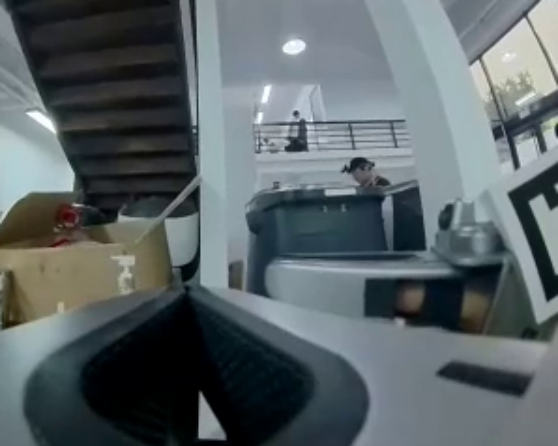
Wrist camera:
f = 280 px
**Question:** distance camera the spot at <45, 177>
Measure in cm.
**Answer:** Depth: 337.5 cm.

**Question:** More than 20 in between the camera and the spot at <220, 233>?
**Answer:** Yes.

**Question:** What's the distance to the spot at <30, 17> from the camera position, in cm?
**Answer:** Its depth is about 109.6 cm.

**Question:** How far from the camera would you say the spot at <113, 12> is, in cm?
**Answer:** It's 132.9 cm away.

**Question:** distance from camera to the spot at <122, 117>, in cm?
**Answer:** About 196.2 cm from the camera.

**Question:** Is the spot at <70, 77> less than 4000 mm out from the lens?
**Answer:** Yes.

